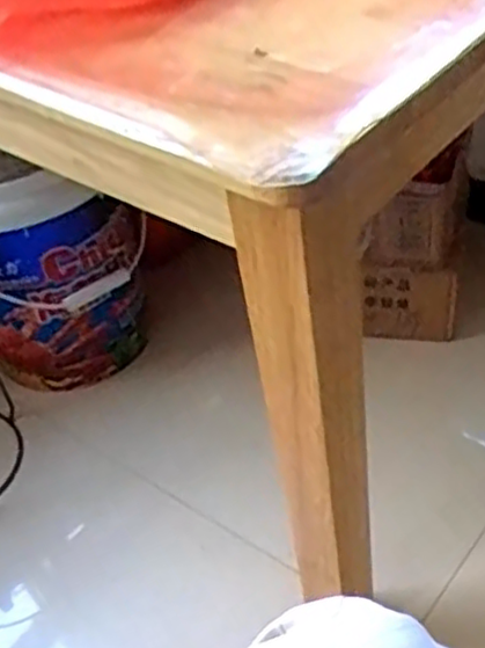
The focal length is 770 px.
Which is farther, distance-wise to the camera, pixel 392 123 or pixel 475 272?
pixel 475 272

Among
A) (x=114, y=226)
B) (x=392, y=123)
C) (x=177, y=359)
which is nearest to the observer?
(x=392, y=123)

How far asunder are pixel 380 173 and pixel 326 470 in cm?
25.1

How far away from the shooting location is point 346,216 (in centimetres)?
51.7

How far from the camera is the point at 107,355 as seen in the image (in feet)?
4.105

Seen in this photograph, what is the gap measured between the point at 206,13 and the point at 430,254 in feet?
2.218

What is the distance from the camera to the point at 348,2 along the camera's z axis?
617mm

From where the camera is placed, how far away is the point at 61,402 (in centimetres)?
126.2

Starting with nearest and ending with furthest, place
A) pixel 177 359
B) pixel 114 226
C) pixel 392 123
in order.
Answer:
1. pixel 392 123
2. pixel 114 226
3. pixel 177 359

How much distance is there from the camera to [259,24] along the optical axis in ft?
1.860

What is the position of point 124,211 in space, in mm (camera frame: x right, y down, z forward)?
(-165, -155, 1150)

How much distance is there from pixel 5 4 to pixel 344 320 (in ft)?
1.043

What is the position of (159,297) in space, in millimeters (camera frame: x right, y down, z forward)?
(-131, -39, 1273)

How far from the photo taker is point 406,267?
3.979 ft

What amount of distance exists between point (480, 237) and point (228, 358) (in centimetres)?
46.2

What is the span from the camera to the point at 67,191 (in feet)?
3.505

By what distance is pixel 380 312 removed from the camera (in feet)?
4.141

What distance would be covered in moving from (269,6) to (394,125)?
18.5 centimetres

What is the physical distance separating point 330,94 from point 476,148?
1.036 meters

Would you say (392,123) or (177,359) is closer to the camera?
(392,123)

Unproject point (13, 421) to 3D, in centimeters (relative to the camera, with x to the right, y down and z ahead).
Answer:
(-35.6, 15.4, 123.0)

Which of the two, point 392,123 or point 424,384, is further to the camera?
point 424,384

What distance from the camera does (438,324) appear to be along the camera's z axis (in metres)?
1.269
